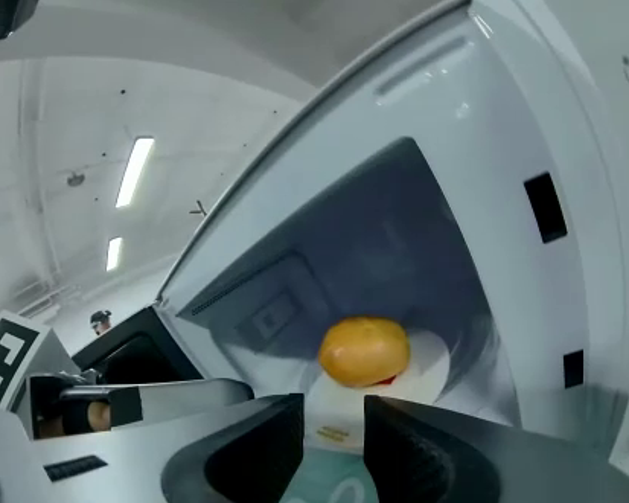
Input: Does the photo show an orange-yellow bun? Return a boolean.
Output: true
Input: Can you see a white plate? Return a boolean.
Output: true
